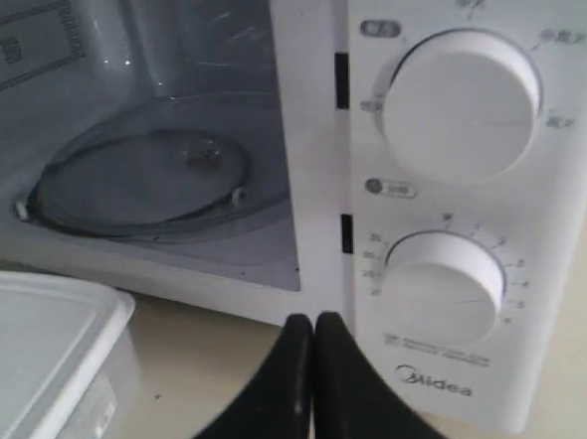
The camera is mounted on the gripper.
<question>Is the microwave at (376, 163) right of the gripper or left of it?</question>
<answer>right</answer>
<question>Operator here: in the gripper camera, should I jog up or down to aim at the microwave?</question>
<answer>up</answer>
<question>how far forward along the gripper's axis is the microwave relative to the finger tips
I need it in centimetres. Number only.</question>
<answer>7.3</answer>
